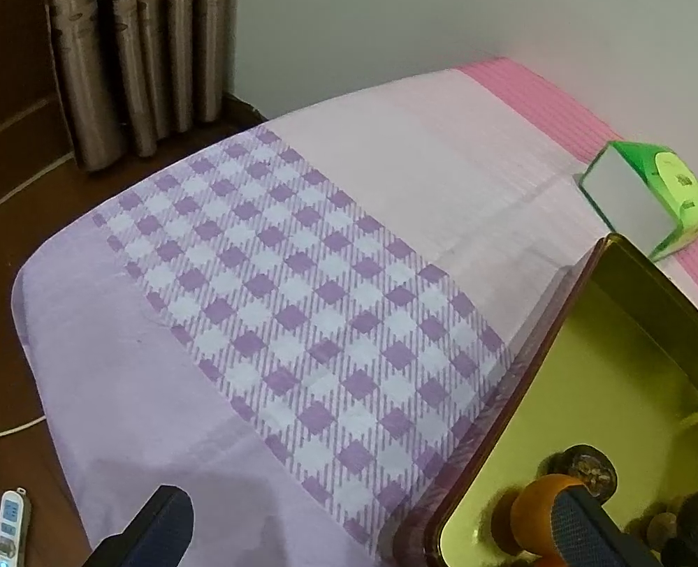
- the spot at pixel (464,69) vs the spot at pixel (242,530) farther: The spot at pixel (464,69).
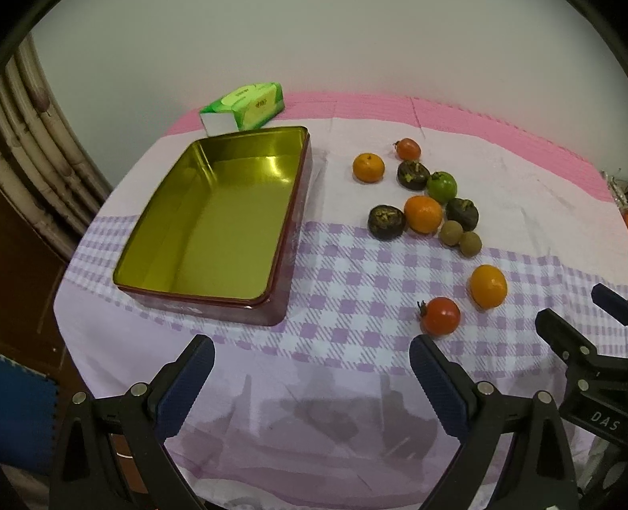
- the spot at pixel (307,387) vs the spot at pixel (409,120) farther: The spot at pixel (409,120).
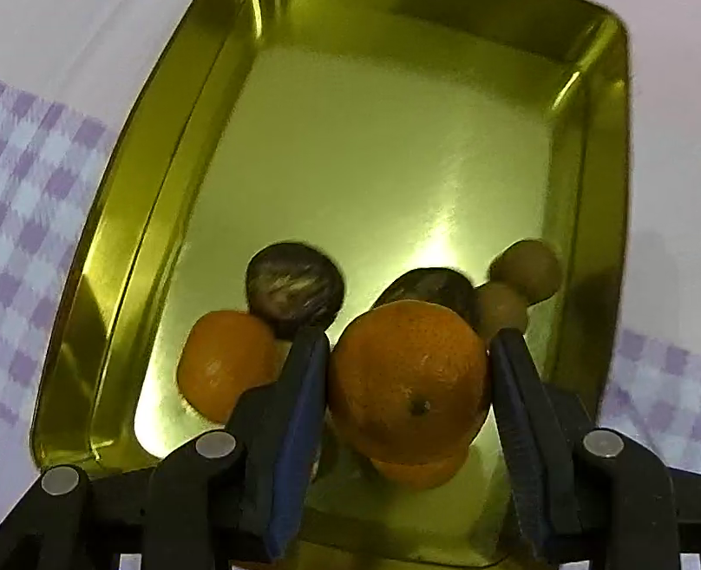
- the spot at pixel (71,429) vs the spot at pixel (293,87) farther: The spot at pixel (293,87).
